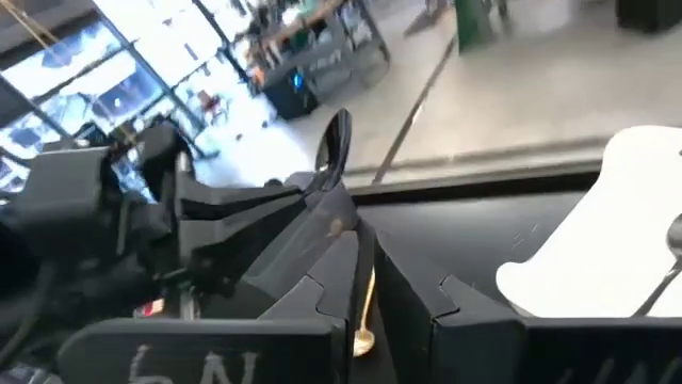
Figure out the distance from the fingertips to the gold spoon at pixel (363, 342).
A. 18 cm B. 29 cm
Answer: B
what's the forward distance to the dark spoon at pixel (676, 227) from the fingertips along the approach axis
A. 23 cm B. 16 cm
Answer: B
In order to align with the dark spoon at pixel (676, 227), should the arm translate left or right?
A. right B. left
Answer: A
